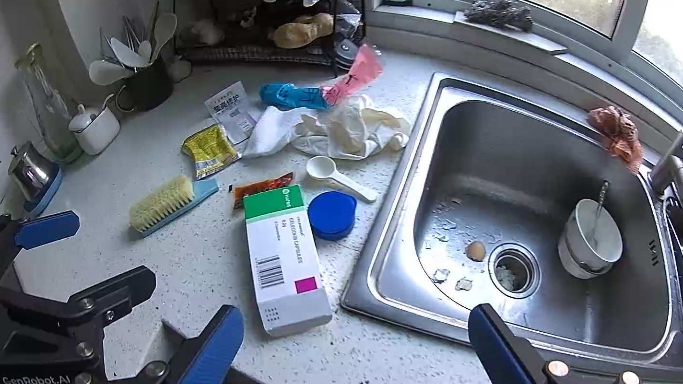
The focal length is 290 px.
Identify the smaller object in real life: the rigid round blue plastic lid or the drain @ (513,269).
The rigid round blue plastic lid
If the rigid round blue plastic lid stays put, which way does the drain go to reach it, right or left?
Left
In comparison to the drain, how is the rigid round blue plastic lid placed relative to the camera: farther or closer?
Closer
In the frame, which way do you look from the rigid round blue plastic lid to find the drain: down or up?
Down
